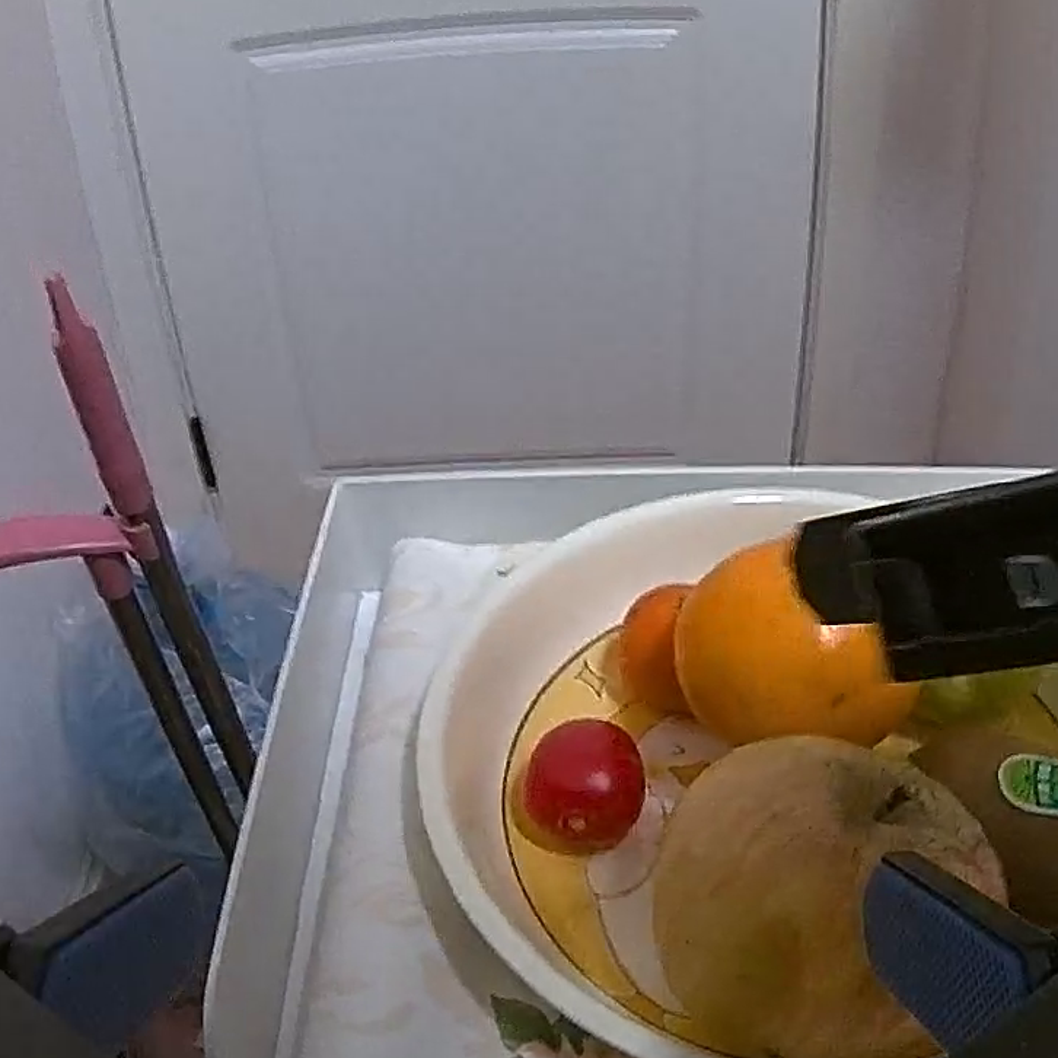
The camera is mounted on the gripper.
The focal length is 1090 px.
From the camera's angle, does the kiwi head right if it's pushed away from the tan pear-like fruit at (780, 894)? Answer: yes
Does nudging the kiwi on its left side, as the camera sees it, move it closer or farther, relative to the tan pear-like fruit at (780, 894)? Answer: farther
